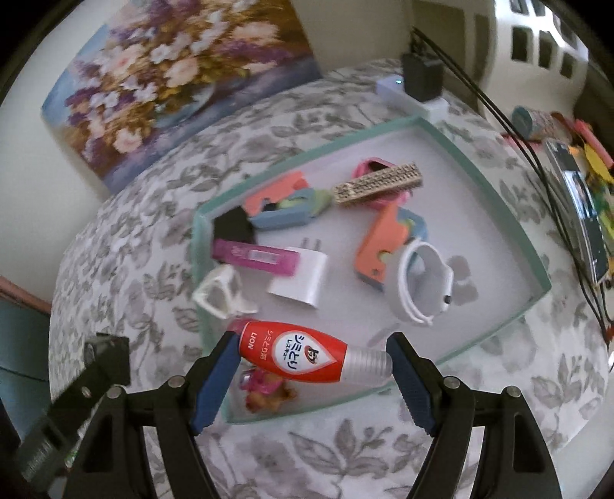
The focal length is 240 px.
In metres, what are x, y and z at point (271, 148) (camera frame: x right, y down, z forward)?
(-0.055, -0.169, 0.294)

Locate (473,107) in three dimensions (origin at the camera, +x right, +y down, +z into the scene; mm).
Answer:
(255, -257, 237)

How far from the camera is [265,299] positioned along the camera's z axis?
0.21 meters

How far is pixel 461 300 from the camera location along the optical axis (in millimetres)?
162

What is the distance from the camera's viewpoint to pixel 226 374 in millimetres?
93

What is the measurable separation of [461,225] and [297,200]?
158 millimetres

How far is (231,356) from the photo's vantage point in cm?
10.0

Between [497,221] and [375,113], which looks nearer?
[497,221]

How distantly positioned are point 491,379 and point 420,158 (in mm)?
228

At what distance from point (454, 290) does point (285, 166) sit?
20.6 cm

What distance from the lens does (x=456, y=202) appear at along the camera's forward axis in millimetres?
191

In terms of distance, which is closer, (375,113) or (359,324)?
(359,324)

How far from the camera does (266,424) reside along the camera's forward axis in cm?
17.0

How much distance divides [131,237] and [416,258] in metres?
0.44

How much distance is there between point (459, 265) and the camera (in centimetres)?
17.2

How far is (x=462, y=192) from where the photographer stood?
19.1cm

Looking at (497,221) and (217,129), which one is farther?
(217,129)
